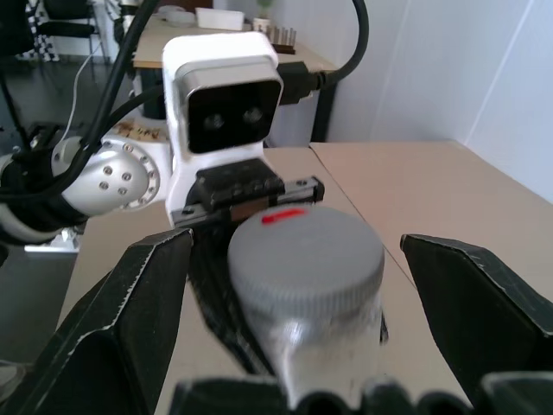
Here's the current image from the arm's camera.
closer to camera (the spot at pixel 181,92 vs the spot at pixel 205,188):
the spot at pixel 181,92
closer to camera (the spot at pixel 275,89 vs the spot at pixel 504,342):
the spot at pixel 504,342
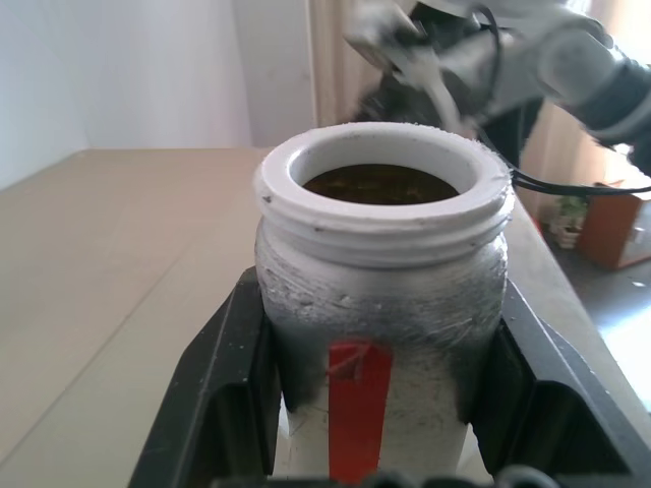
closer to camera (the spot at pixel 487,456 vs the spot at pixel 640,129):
the spot at pixel 487,456
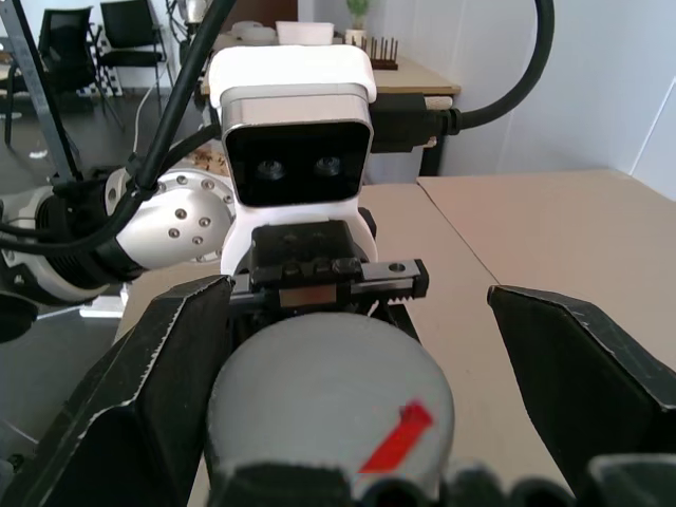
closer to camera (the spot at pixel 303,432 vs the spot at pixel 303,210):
the spot at pixel 303,432
